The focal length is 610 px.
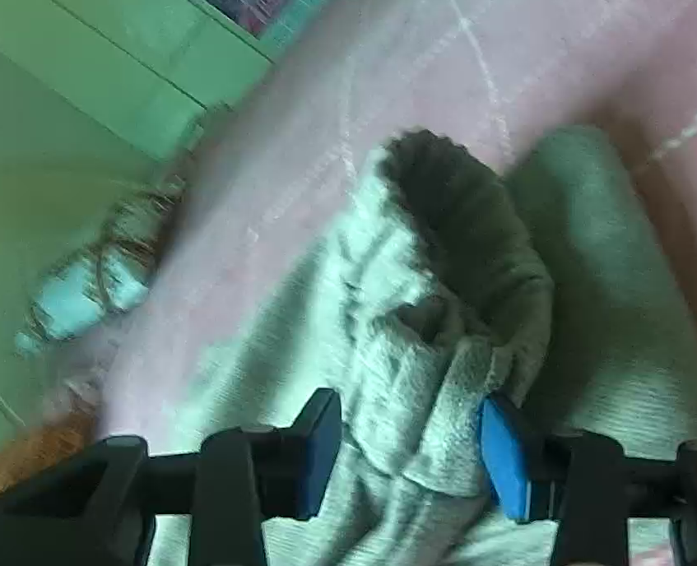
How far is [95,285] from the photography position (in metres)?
1.112

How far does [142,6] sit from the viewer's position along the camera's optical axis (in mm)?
1835

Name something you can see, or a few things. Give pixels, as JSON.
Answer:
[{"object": "pants", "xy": [425, 279]}]

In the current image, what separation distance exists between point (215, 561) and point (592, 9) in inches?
15.03

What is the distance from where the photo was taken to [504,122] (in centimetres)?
35.7

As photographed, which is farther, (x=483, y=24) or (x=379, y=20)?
(x=379, y=20)

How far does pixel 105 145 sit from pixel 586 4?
2.018 meters

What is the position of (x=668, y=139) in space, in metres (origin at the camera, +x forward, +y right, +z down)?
(0.232, 0.135, -0.061)

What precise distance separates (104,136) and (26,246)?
685 millimetres

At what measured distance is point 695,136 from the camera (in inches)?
8.65

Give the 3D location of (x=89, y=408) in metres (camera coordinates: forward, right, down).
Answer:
(0.912, -0.417, 0.200)

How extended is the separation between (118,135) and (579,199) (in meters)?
2.186

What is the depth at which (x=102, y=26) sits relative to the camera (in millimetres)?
1874

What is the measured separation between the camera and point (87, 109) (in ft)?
6.847

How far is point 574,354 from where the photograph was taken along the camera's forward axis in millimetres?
181

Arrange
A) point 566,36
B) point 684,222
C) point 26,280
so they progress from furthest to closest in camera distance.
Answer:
point 26,280, point 566,36, point 684,222

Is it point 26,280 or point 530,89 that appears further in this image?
point 26,280

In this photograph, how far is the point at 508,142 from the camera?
0.342 m
